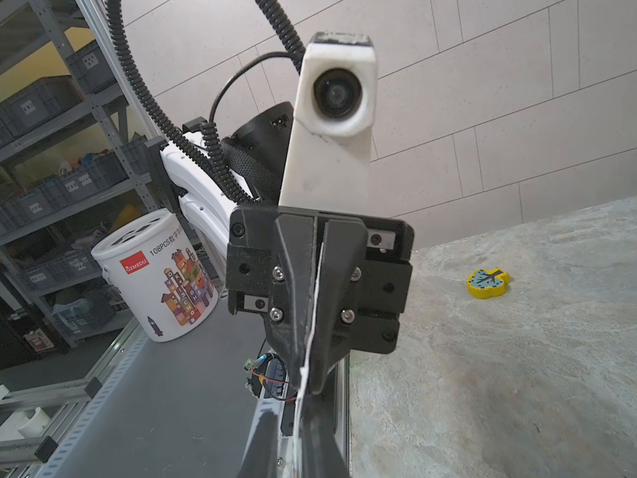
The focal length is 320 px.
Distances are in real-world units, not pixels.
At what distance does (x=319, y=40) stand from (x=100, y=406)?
711 millimetres

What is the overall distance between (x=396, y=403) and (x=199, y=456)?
0.270m

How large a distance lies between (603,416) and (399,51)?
0.533 m

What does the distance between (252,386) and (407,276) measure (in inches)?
14.57

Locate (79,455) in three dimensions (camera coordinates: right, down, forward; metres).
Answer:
(-0.391, 0.329, 0.495)

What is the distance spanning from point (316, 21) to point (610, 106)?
0.505 meters

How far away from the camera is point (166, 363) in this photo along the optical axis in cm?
62.5

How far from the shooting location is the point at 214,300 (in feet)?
2.398

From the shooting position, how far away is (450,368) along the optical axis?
422 millimetres

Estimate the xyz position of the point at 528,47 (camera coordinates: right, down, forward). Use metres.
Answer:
(0.333, -0.287, 0.554)

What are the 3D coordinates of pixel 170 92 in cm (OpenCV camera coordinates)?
(-31.0, -28.2, 64.5)

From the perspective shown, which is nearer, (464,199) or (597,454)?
(597,454)

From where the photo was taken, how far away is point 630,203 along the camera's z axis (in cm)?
56.3

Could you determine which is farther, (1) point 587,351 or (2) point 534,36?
(2) point 534,36

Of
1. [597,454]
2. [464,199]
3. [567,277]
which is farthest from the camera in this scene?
[464,199]

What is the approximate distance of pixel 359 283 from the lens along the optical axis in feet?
0.546

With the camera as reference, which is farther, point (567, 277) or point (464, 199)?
point (464, 199)

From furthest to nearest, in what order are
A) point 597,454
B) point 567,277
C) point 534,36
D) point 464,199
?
point 464,199 > point 534,36 > point 567,277 > point 597,454

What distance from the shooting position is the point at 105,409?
0.570 meters

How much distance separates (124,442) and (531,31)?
0.882 meters

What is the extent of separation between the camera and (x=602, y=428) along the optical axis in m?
0.324

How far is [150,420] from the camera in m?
0.509

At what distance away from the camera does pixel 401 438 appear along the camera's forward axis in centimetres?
37.0
